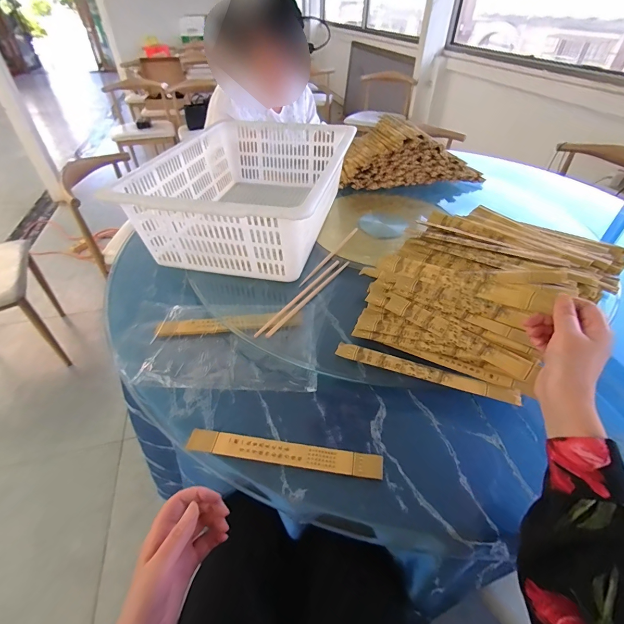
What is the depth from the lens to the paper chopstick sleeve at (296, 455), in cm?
44.9
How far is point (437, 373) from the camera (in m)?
0.485
